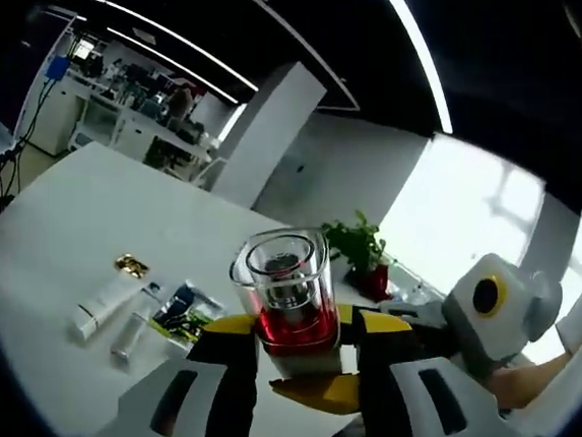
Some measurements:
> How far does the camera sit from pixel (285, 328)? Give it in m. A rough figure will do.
around 0.08 meters
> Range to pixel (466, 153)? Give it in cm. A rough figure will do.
around 197 centimeters
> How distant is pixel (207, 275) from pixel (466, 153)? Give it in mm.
around 3001 millimeters
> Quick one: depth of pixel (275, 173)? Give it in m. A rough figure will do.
around 4.18 meters
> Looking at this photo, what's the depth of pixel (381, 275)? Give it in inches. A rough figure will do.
around 42 inches
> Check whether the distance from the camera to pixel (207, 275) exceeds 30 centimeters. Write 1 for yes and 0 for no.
1
